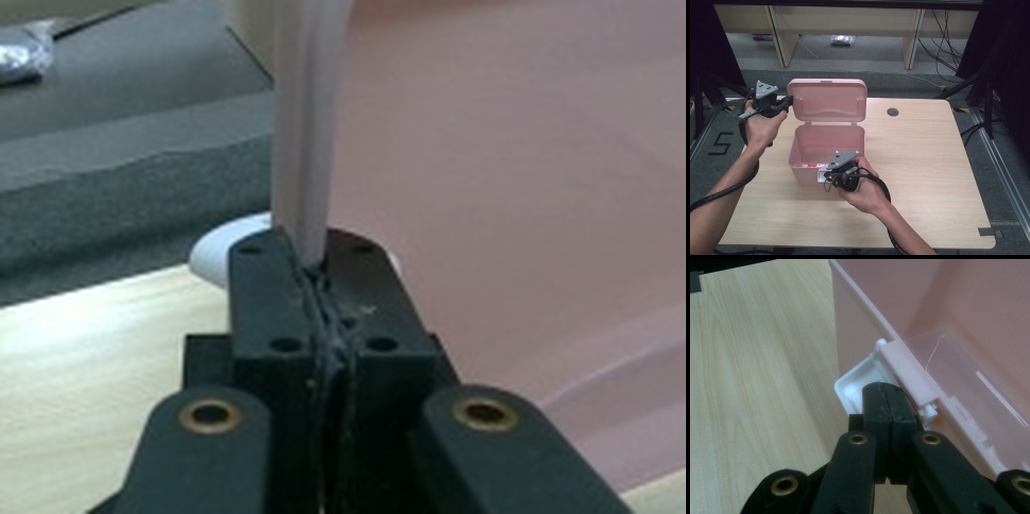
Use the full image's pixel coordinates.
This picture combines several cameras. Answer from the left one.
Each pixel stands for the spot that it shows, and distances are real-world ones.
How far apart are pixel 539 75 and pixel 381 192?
0.043 meters

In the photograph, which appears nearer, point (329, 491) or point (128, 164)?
point (329, 491)

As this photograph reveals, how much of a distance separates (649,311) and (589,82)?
7.6cm

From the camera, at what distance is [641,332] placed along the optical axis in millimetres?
224

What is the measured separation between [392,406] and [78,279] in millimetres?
1329

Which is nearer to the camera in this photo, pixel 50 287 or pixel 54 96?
pixel 50 287

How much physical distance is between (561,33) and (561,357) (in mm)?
87

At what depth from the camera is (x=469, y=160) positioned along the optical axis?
17.2 cm

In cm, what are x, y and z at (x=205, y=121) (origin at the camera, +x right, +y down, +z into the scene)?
(-32.5, -31.8, 175.8)

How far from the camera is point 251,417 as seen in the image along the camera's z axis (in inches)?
2.81

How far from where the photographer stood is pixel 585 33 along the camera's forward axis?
0.564 ft

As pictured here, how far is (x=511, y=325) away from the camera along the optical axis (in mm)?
202

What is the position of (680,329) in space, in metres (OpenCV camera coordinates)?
(0.093, 0.020, 0.228)

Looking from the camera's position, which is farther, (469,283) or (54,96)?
(54,96)

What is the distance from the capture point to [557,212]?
19.2cm

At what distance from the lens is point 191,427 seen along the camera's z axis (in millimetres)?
69

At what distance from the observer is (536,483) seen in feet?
0.210
